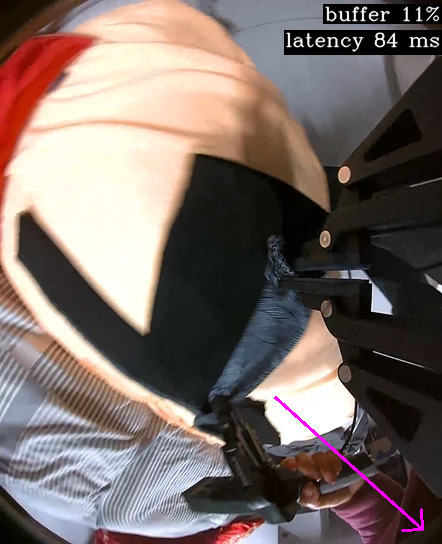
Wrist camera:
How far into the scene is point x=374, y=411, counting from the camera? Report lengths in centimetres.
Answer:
5.0 cm
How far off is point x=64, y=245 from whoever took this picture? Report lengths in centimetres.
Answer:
18.2 cm
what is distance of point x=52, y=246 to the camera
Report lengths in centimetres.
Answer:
18.3 cm
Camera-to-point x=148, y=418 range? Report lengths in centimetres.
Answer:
45.4 cm
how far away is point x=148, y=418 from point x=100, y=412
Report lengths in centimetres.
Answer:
15.8 cm
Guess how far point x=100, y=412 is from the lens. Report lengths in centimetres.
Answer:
33.7 cm
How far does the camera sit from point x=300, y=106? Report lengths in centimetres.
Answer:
46.9 cm
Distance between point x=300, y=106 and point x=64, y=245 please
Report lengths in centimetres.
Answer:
69.0 cm
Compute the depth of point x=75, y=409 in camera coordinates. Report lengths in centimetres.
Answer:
28.8 cm
